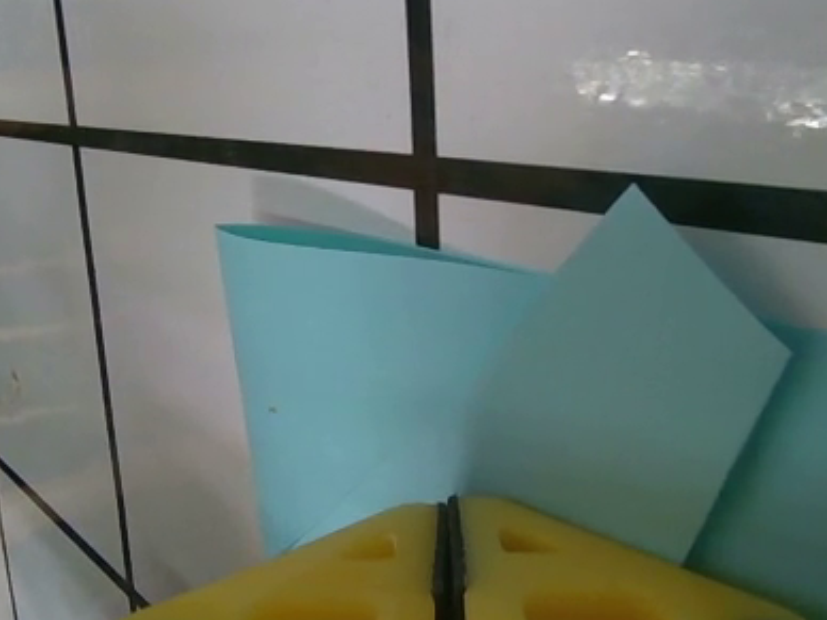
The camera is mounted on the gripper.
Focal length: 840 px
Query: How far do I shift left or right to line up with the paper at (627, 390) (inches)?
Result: 0.6 to the right
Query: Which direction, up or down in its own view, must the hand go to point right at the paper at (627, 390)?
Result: up
